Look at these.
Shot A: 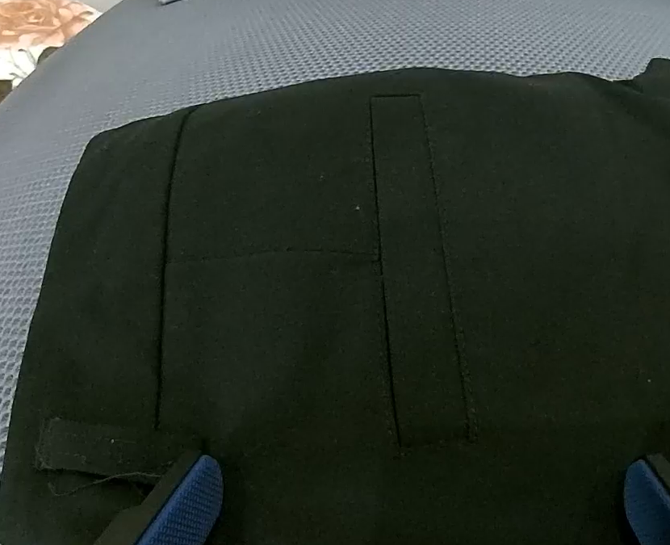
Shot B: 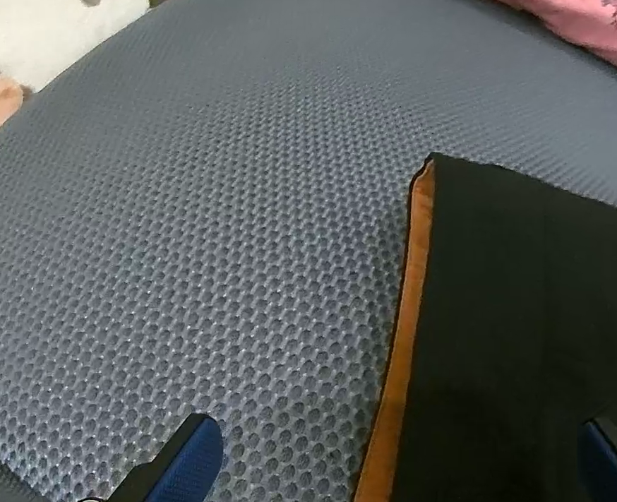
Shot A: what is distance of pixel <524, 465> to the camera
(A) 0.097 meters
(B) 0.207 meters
A
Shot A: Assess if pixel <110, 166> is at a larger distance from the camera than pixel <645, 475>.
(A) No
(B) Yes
B
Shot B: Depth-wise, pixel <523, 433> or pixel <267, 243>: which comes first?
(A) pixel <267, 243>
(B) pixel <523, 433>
B
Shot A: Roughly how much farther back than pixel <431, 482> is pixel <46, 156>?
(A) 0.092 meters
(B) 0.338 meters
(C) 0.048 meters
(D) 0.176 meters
D
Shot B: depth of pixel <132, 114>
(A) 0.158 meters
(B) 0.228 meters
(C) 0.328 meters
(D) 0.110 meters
B
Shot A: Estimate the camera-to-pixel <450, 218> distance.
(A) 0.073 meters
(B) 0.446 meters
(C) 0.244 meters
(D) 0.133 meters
D
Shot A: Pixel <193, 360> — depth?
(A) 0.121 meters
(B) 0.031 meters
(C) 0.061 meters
A
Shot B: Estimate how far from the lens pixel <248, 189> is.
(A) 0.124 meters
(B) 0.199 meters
B
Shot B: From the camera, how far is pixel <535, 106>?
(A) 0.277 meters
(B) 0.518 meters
A
